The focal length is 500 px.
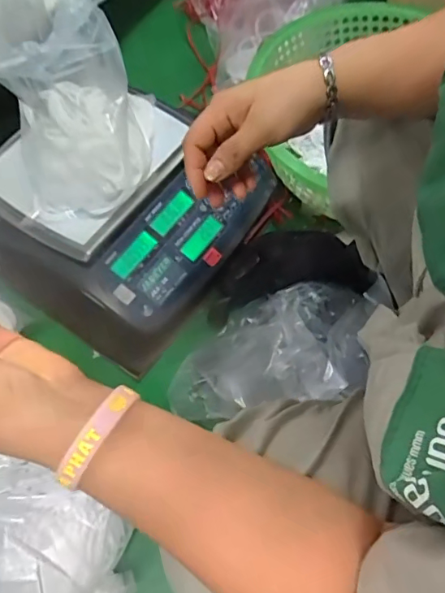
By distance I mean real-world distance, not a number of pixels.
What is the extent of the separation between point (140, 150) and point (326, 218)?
12.16 inches

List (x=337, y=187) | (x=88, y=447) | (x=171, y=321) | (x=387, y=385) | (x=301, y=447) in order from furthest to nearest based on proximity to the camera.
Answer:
(x=171, y=321)
(x=337, y=187)
(x=301, y=447)
(x=387, y=385)
(x=88, y=447)

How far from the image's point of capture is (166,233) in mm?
730

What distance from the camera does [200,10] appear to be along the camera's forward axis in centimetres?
108.2

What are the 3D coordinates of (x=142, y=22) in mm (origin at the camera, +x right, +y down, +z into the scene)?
(-170, -582, 1112)

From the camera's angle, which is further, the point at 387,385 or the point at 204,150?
the point at 204,150

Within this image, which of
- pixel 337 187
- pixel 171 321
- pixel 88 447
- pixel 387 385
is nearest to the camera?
pixel 88 447

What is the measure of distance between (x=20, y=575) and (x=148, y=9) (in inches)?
42.54

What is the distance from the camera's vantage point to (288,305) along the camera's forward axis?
0.674 meters

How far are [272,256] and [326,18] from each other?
17.82 inches

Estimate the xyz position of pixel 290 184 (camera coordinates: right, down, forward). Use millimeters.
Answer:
(107, -173, 796)

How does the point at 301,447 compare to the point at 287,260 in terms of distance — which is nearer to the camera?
the point at 301,447

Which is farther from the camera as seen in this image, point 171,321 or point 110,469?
point 171,321

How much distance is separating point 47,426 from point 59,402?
1.3cm

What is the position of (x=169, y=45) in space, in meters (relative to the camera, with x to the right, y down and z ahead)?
(-0.126, -0.596, 1.236)

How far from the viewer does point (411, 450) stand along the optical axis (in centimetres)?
23.8

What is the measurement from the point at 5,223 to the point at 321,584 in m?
0.666

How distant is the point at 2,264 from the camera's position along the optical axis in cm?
80.8

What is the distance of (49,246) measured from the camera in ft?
2.270

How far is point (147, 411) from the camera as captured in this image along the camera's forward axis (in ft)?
0.899

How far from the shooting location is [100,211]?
2.274 feet

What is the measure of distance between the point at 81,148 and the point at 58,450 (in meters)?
0.493

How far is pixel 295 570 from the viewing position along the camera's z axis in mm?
257
